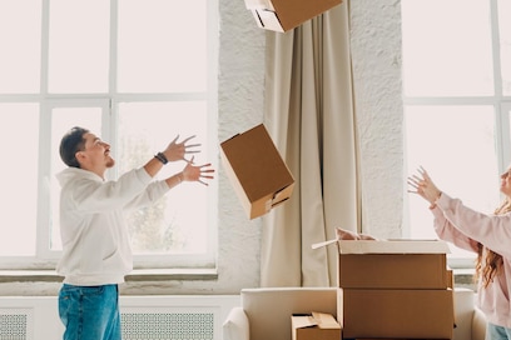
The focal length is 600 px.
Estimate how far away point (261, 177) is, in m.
2.330
